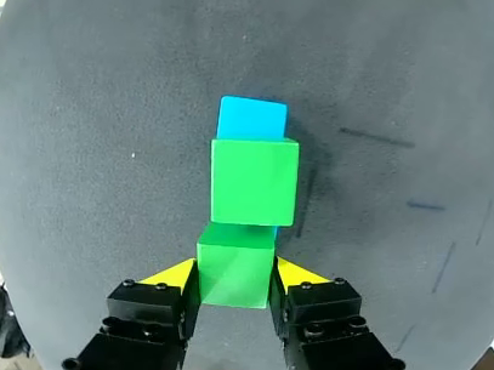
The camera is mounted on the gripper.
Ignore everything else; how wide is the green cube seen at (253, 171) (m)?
0.029 m.
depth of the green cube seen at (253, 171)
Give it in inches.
3.4 in.
